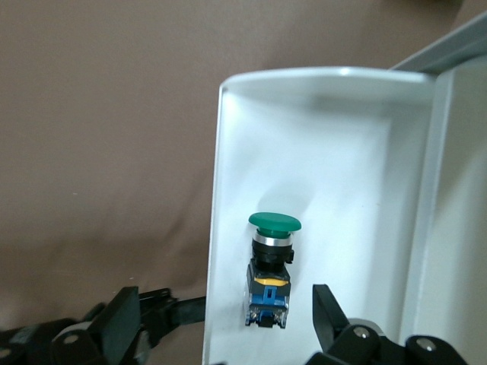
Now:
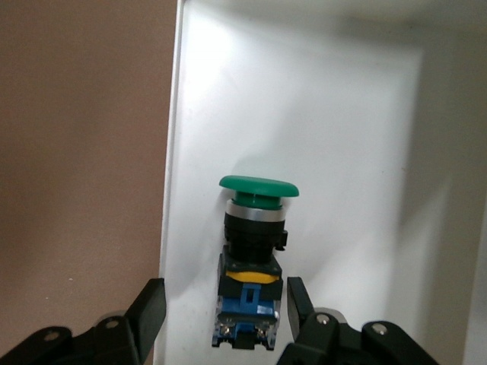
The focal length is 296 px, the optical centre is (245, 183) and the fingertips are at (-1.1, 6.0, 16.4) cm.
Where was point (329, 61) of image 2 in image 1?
[323, 129]
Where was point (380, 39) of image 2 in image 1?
[360, 113]
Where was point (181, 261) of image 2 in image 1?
[222, 267]
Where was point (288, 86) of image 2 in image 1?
[294, 147]
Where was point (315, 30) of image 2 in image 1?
[313, 108]
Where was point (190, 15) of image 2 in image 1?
[227, 101]
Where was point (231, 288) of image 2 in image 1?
[257, 289]
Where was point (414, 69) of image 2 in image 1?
[384, 134]
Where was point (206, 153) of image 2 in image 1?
[239, 195]
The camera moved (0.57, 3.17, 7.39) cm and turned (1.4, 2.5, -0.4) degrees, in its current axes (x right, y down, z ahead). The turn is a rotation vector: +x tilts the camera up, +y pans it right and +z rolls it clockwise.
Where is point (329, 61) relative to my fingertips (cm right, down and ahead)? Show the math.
In image 1: (323, 129)
Lens distortion: small
Corrected for the turn = (323, 129) rotated by (-1.4, -2.5, 0.4) degrees = (309, 137)
Disparity in y = 137 - 61 = 76 px
Pixels from centre = 137 - 183 = -46 px
Depth = (focal length * move down - pixels from centre * move ahead) / disparity = (296 * 3.17 - (-46) * 7.39) / 76 = (938.32 - (-339.94)) / 76 = 1278.26 / 76 = 16.8 cm
Right of the camera = (x - centre x) * depth / focal length = (329 - 245) * 16.8 / 296 = 4.8 cm
Down from the camera = (y - centre y) * depth / focal length = (61 - 183) * 16.8 / 296 = -6.9 cm
From the fingertips = (right, down, depth) - fingertips = (4.8, -6.9, 16.8) - (-1.1, 6.0, 16.4) = (5.9, -12.9, 0.4) cm
Is that point where the fingertips would close? no
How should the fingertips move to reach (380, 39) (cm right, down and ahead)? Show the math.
In image 1: (360, 113)
Lens distortion: small
Corrected for the turn = (360, 113) rotated by (-1.4, -2.5, 0.4) degrees = (345, 122)
Disparity in y = 122 - 39 = 83 px
Pixels from centre = 122 - 183 = -61 px
Depth = (focal length * move down - pixels from centre * move ahead) / disparity = (296 * 3.17 - (-61) * 7.39) / 83 = (938.32 - (-450.79)) / 83 = 1389.11 / 83 = 16.7 cm
Right of the camera = (x - centre x) * depth / focal length = (380 - 245) * 16.7 / 296 = 7.6 cm
Down from the camera = (y - centre y) * depth / focal length = (39 - 183) * 16.7 / 296 = -8.1 cm
From the fingertips = (right, down, depth) - fingertips = (7.6, -8.1, 16.7) - (-1.1, 6.0, 16.4) = (8.7, -14.1, 0.3) cm
Is that point where the fingertips would close? no
